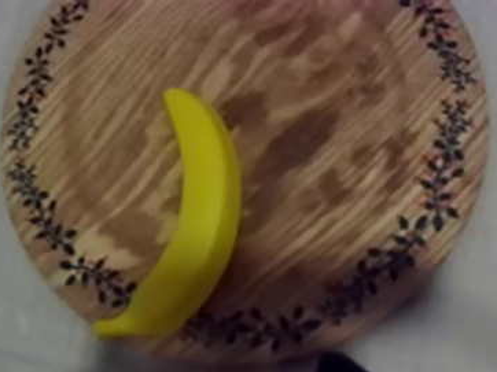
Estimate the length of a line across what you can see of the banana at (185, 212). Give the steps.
True size ≈ 12.3 cm
Opposite edges: (148, 336), (216, 113)
Size in the image = √((216 - 148)² + (336 - 113)²) = 233 px
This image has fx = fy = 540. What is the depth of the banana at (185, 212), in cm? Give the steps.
Depth = focal length × true size / size in the image = 540 × 12.3 / 233 = 28.5 cm
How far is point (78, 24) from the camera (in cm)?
33.6
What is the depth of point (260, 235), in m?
0.288
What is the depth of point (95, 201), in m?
0.317
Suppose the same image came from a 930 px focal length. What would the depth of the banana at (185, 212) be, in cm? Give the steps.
Depth = focal length × true size / size in the image = 930 × 12.3 / 233 = 49.1 cm
